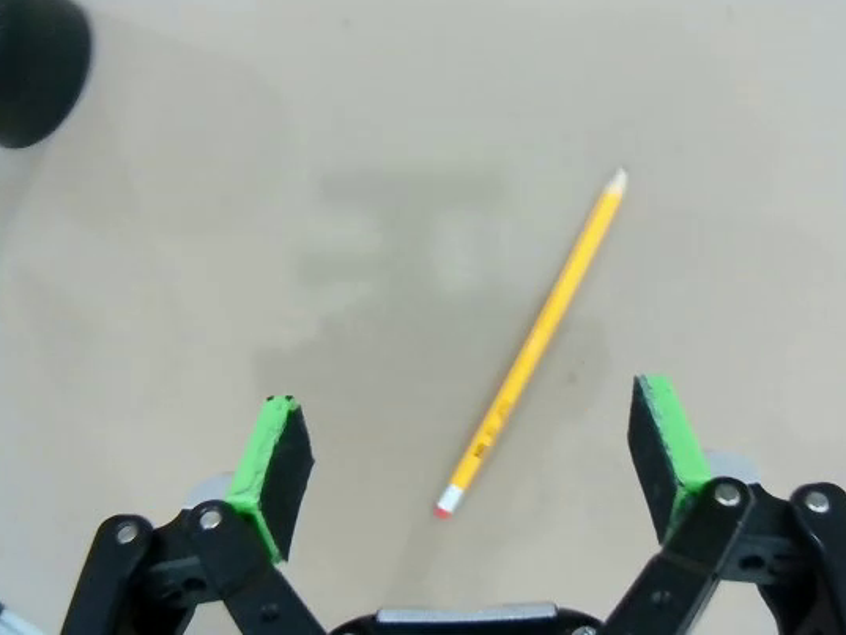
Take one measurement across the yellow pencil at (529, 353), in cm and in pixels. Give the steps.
Physical span ≈ 18.8 cm
Edges: (442, 518), (626, 173)
Apparent span = sqrt((626 - 442)^2 + (518 - 173)^2) = 391 px
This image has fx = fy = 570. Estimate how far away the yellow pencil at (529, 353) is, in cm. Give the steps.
Depth = focal length * physical span / apparent span = 570 * 18.8 / 391 = 27.4 cm
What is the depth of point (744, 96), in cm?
26.9
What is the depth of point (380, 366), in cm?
25.1
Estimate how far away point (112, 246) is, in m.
0.23
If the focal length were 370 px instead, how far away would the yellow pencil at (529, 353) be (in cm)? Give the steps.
Depth = focal length * physical span / apparent span = 370 * 18.8 / 391 = 17.8 cm
